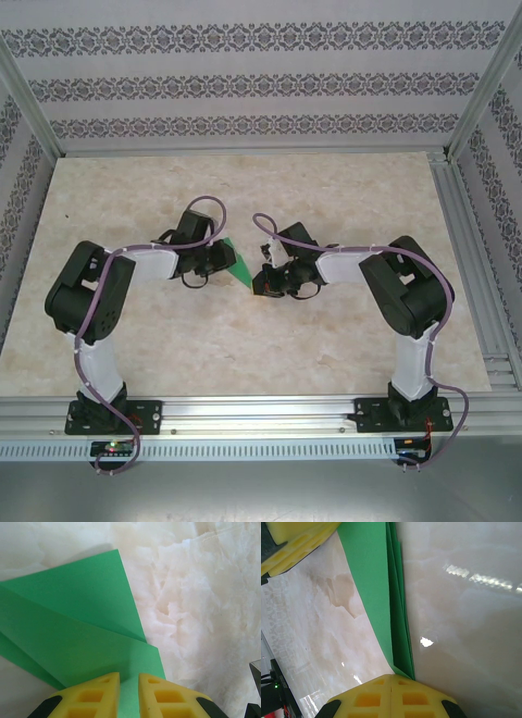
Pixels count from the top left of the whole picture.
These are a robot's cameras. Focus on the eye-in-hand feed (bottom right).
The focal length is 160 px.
(1) What's the range from the camera to the green strip at 371,583? Answer in a sentence.
Solution: The green strip at 371,583 sits 0.089 m from the camera.
(2) distance camera the surface at 420,604
Answer in a sentence.
Solution: From where the picture was taken, the surface at 420,604 is about 0.072 m away.
(3) Let me know the depth of the surface at 302,571. Answer in a sentence.
Solution: In camera coordinates, the surface at 302,571 has a depth of 0.164 m.
(4) How far apart, point to point, are the green strip at 371,583 and the surface at 420,604? Answer in a sentence.
Solution: Going straight from the green strip at 371,583 to the surface at 420,604 covers 0.032 m.
